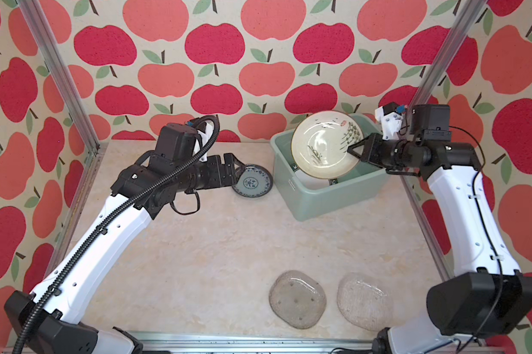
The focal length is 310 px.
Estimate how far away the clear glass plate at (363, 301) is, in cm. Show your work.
Edges: (363, 273), (363, 329)
Actual size ≈ 14.8 cm
Size in pixels = 329 - 273 = 56 px
Distance = focal length * actual size / size in pixels = 310 * 14.8 / 56 = 81.9 cm
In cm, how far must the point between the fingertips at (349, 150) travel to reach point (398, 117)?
13.3
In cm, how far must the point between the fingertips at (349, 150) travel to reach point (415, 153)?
22.0
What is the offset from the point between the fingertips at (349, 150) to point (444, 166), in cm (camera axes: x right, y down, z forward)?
5.3, 4.8, -26.9
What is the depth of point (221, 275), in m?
0.910
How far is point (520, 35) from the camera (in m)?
0.733
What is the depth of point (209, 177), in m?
0.630
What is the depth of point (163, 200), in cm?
50.2
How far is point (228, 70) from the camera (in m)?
1.034
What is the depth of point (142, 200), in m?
0.473
